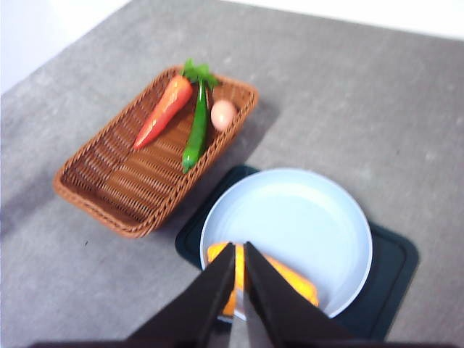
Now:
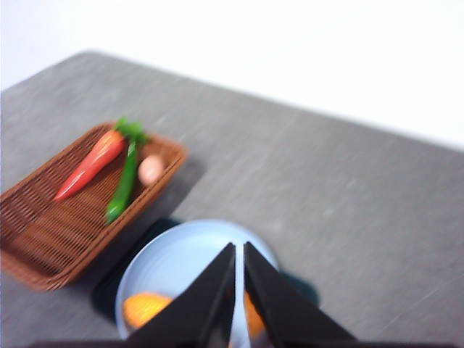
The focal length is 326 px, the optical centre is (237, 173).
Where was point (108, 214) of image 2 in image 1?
[184, 161]
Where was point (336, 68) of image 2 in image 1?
out of view
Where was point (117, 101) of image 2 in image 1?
[184, 41]
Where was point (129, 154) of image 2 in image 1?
[199, 99]
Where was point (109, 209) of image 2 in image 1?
[185, 156]
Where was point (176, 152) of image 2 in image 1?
[248, 94]
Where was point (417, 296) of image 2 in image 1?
out of view
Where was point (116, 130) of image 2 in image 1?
[183, 75]
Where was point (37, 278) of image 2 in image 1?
[125, 226]
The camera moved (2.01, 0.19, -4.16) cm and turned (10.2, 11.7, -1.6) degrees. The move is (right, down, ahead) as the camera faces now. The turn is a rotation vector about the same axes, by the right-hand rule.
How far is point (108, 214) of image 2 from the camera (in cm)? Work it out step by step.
In image 1: (184, 161)
Lens distortion: small
Without the rotation = (184, 161) rotated by (-10.2, -11.7, 1.6) degrees = (111, 218)
Shift in y = 218 - 214 = 4 px, too small to triangulate
Depth ≈ 47.9 cm
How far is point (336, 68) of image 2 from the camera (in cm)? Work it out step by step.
In image 1: out of view, so can't triangulate
Depth ≈ 68.1 cm
